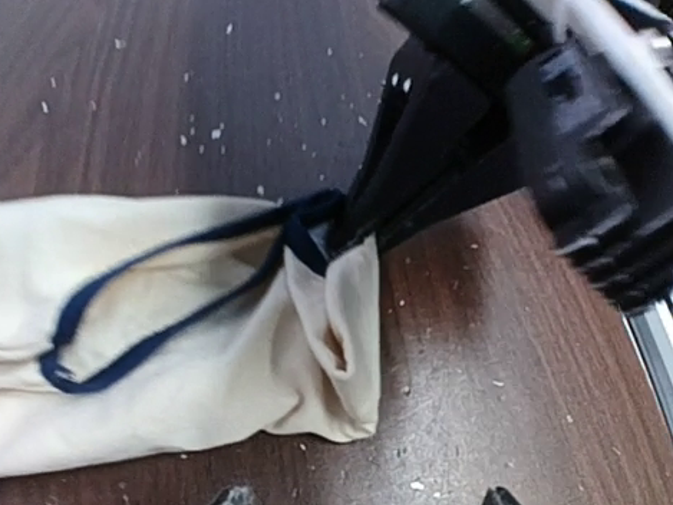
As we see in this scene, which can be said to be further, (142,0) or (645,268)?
(142,0)

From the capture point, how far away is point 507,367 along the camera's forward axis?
0.569 ft

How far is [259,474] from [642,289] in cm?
11.5

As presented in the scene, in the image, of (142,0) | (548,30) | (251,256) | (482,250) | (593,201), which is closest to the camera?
(593,201)

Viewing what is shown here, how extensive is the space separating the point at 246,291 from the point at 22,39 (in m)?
0.228

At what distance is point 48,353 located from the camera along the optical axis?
0.130 meters

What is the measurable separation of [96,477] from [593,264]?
0.452ft

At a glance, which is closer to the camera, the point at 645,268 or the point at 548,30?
the point at 645,268

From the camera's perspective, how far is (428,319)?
0.588ft

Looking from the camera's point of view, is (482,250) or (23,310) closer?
(23,310)

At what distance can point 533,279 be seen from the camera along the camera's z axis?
204 mm

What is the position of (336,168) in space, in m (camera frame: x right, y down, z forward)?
(0.000, -0.038, 0.218)

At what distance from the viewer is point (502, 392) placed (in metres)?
0.166

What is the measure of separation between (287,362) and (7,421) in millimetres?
90

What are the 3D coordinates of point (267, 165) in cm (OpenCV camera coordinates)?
(-3.0, -3.8, 20.9)

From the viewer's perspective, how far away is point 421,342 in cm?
17.2

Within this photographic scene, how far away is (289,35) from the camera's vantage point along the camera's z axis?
28.4cm

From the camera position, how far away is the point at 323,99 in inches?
9.76

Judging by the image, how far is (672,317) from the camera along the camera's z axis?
212 millimetres

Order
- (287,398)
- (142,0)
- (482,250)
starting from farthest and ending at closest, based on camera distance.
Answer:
(142,0), (482,250), (287,398)

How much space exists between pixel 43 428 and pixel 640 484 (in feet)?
0.704

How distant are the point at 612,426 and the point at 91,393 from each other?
0.191m

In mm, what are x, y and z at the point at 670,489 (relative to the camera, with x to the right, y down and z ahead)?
(139, 99, 152)
